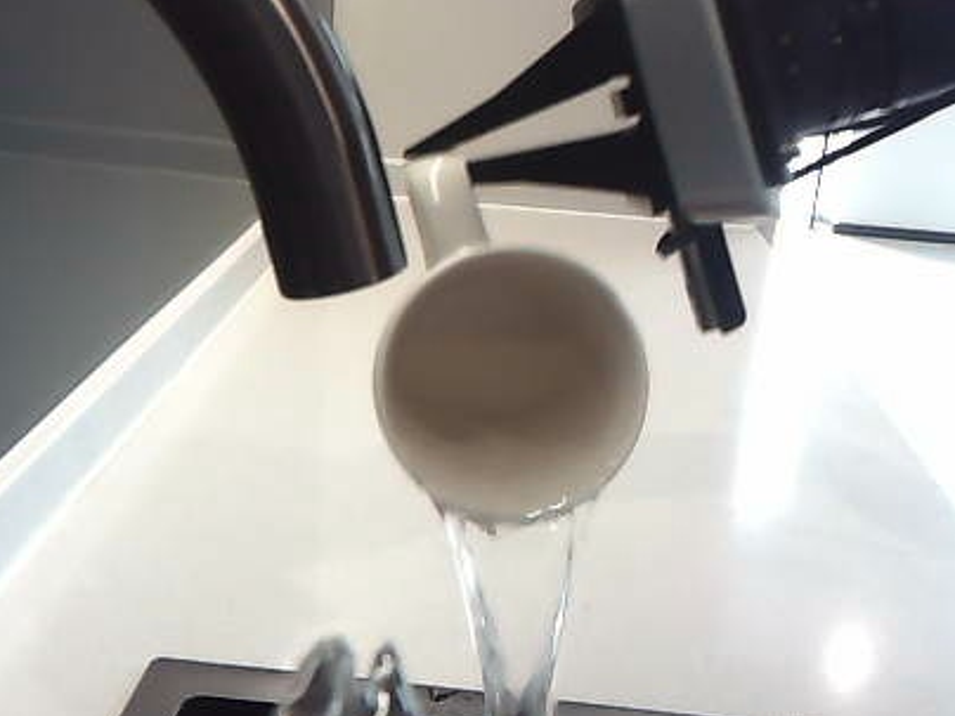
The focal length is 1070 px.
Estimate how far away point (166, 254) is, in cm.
86.7
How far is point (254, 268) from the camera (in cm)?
108.0
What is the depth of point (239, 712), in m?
0.507
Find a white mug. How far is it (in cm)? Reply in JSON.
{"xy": [509, 362], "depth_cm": 36.1}
